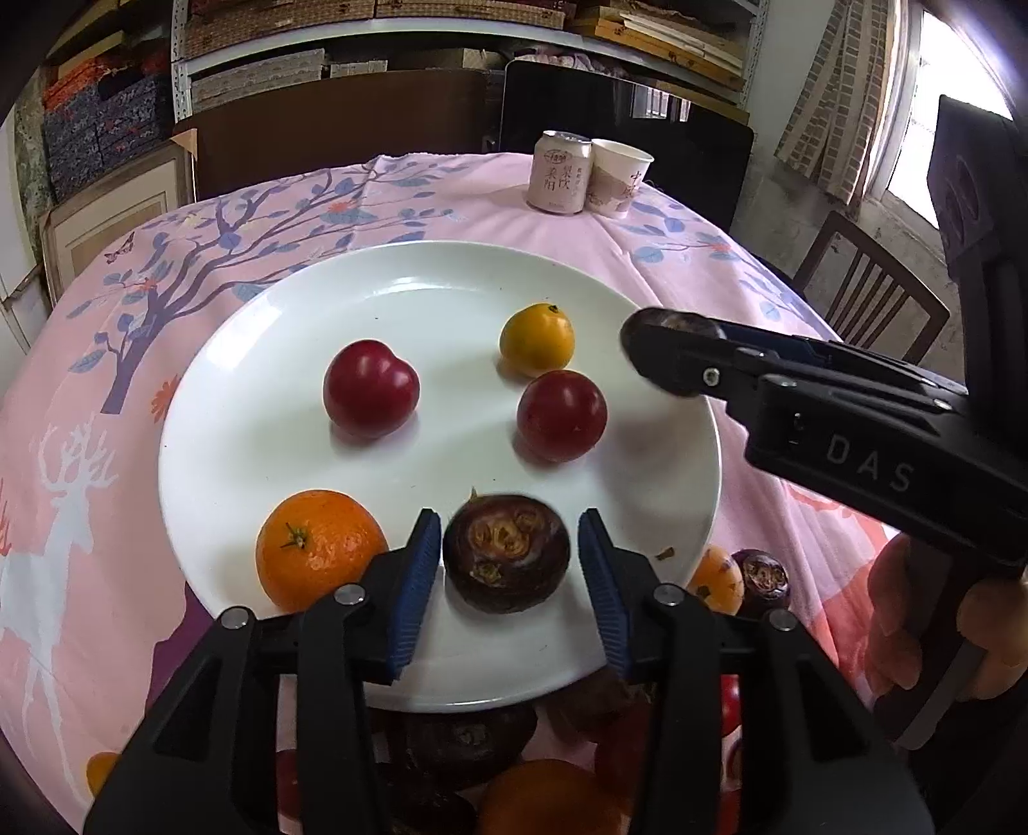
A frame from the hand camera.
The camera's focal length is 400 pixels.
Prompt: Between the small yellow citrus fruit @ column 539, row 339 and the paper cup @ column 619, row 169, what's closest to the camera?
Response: The small yellow citrus fruit

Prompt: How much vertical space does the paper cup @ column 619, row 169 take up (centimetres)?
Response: Around 8.0 cm

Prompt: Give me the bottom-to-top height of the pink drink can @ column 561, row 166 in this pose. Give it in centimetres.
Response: Around 8.2 cm

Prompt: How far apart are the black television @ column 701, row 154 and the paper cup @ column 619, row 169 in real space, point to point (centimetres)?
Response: Around 107.7 cm

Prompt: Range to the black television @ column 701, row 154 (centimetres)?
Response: Around 101.1 cm

